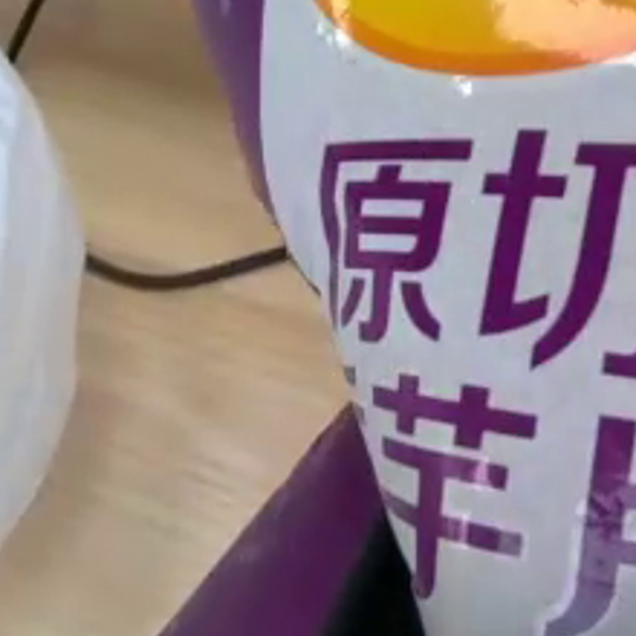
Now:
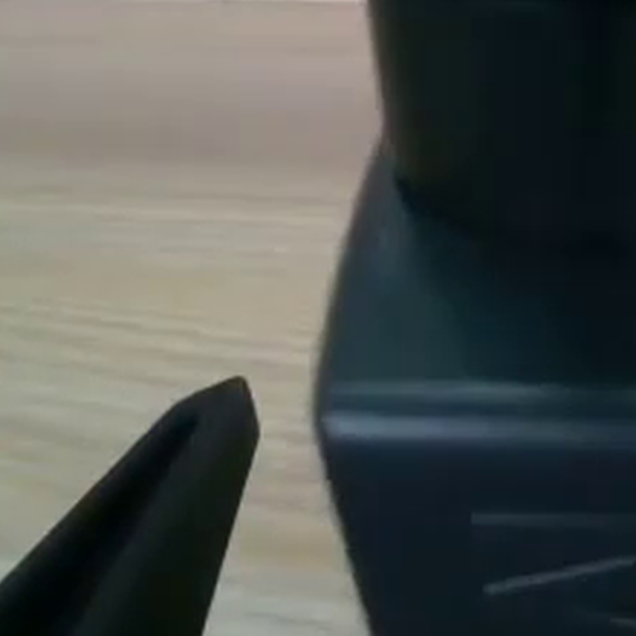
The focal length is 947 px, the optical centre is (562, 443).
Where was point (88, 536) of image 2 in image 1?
on the gripper
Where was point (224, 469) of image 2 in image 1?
on the gripper
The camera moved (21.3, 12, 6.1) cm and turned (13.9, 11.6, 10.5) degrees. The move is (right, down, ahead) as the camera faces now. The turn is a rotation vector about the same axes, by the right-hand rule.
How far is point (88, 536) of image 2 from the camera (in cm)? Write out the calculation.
In image 1: it moves with the camera, so can't triangulate
Depth ~ 8.8 cm
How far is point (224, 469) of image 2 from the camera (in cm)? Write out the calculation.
In image 1: it moves with the camera, so can't triangulate
Depth ~ 10.5 cm
